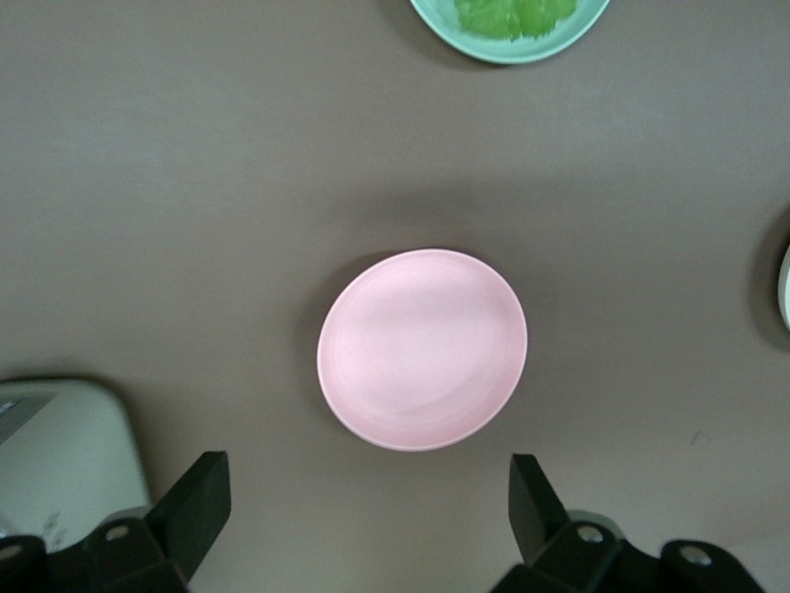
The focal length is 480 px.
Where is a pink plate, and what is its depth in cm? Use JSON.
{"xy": [424, 340], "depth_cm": 46.2}
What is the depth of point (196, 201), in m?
0.396
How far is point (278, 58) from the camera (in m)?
0.379
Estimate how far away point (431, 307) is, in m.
0.454
